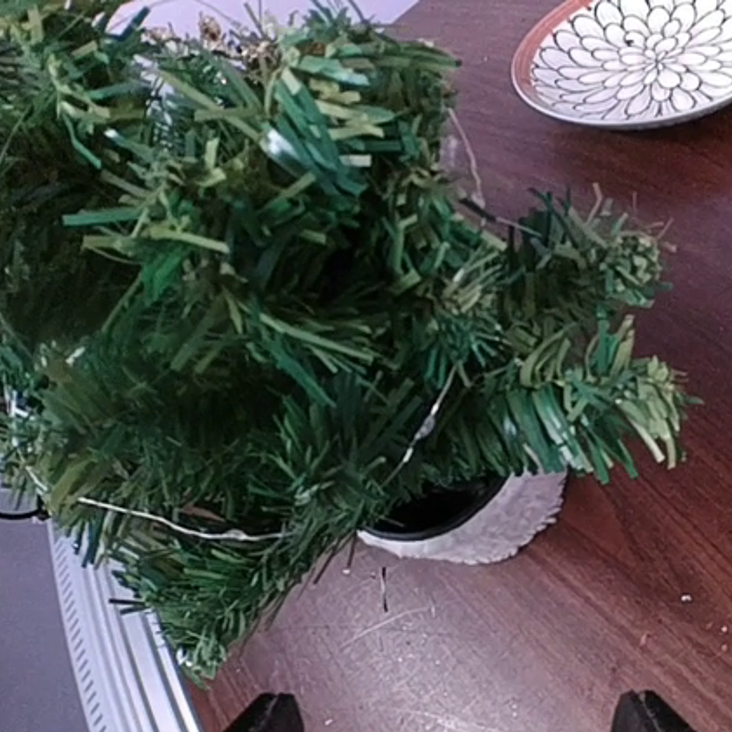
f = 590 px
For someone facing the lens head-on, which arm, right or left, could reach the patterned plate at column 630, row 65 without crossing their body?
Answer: left
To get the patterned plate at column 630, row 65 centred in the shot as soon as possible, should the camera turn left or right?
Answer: right
